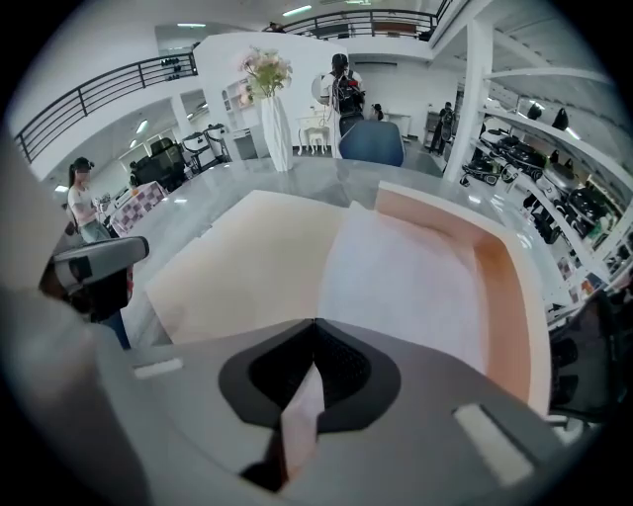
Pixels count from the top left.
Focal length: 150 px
- Could you estimate how far the point at x=442, y=308 is from the camera?
- 129 mm
- Give me the depth of the point at x=395, y=320.
- 132 mm
- I want to know how far the point at x=197, y=191 is from the camera.
- 442 mm
- Camera distance of the point at x=262, y=152?
- 3104 mm
- Distance of the point at x=321, y=148 from the lens?
- 2769 mm
- What's the range from the camera to the point at x=259, y=288?
- 175 mm
- What depth would a depth sensor at the camera report for the point at x=453, y=214?
- 158 mm
